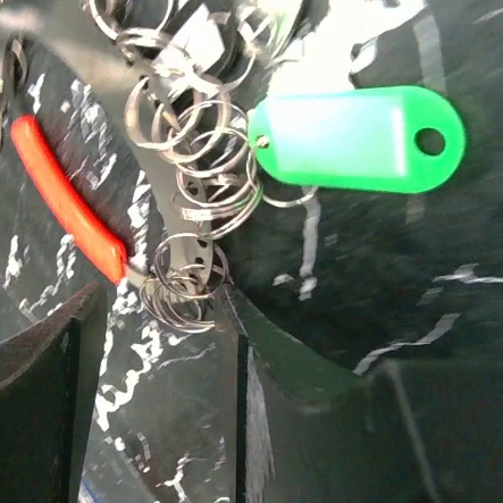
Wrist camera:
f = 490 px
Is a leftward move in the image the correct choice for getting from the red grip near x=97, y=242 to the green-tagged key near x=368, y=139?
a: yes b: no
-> b
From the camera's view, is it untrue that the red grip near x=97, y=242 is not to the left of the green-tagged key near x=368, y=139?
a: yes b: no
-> a
